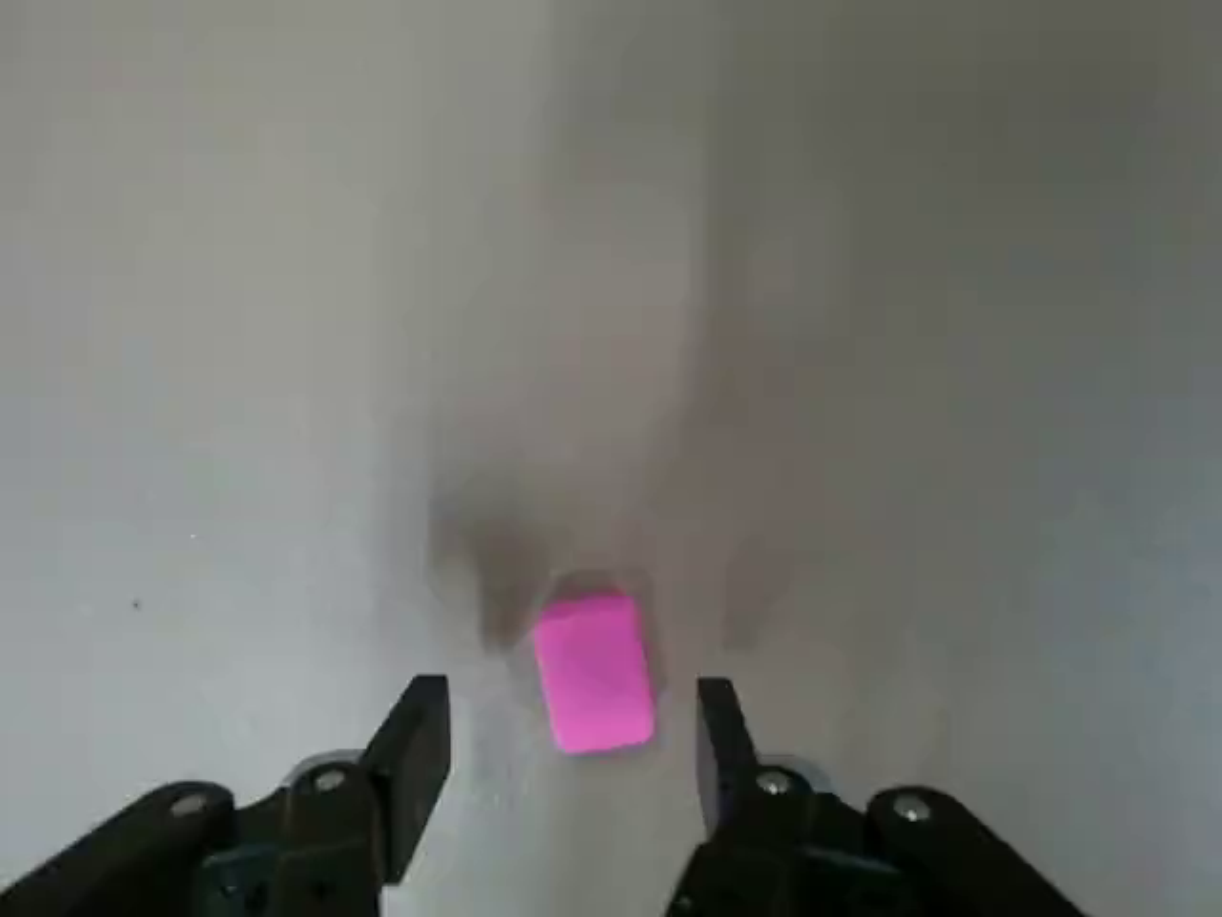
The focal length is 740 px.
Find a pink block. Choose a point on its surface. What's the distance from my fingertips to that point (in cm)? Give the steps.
Where the fingertips would meet: pixel (575, 709), depth: about 15.6 cm
Pink block: pixel (587, 639), depth: about 16.6 cm
Forward = object depth - fingertip depth = 16.6 - 15.6 = 1.0 cm
Right of the fingertips: about 0.2 cm
Down from the fingertips: about -1.3 cm
Straight-line distance = sqrt(forward^2 + right^2 + down^2) = sqrt(1.0^2 + 0.2^2 + (-1.3)^2) = 1.7 cm
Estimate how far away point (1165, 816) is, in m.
0.18
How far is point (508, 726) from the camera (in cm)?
18.2
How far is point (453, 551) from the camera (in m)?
0.18
